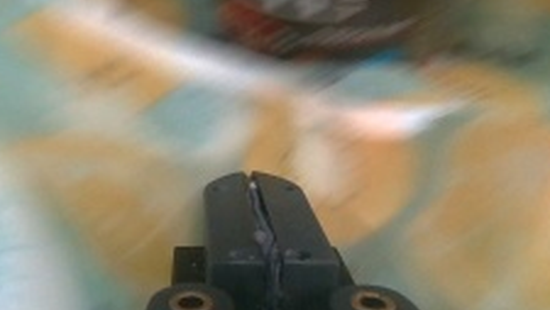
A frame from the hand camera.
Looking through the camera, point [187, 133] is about one hundred forty-three millimetres away.
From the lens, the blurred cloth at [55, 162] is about one hundred forty millimetres away.
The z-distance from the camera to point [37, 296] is one hundred twenty-seven millimetres.
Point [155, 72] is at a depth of one hundred forty-seven millimetres.
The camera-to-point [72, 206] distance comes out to one hundred thirty-five millimetres.
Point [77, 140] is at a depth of one hundred forty-three millimetres.
